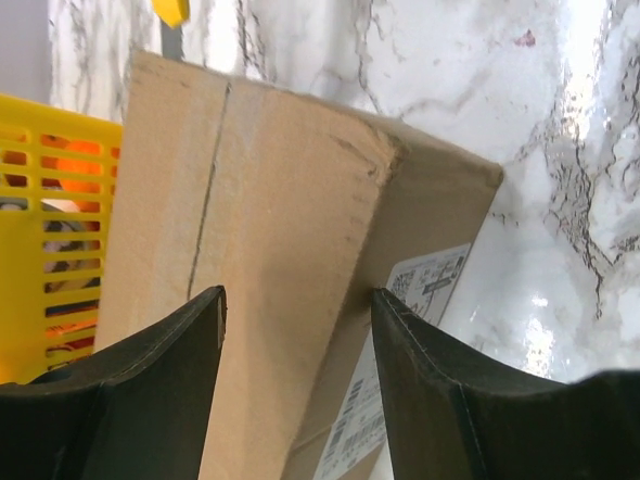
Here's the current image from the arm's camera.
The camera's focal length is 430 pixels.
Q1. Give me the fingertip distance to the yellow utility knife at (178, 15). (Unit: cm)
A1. roughly 13.1 cm

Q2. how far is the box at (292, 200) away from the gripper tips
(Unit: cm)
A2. roughly 3.4 cm

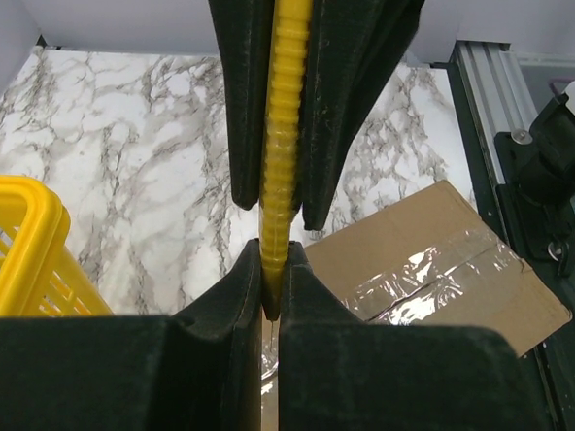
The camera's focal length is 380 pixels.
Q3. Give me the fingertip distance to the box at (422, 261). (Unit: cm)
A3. roughly 22.1 cm

